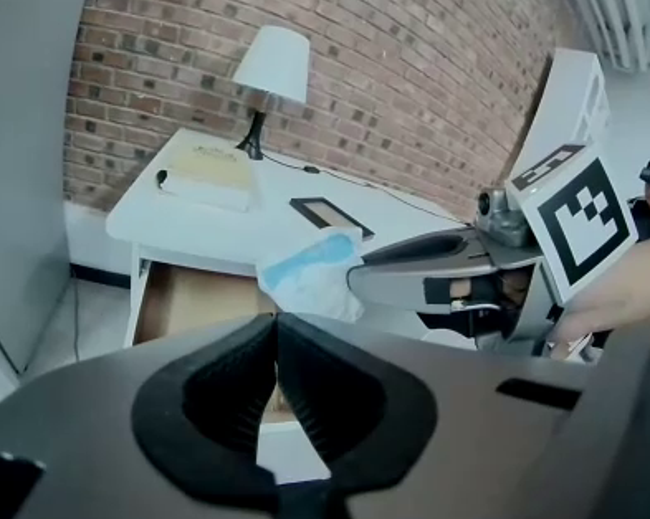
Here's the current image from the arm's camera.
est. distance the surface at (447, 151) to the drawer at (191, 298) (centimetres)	126.5
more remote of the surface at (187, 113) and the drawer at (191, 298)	surface at (187, 113)
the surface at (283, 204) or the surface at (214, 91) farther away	surface at (214, 91)
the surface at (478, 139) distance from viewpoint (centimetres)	118.4
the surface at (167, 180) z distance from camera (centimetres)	31.7
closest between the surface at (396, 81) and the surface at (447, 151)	surface at (396, 81)
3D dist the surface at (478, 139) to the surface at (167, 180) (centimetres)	147.4
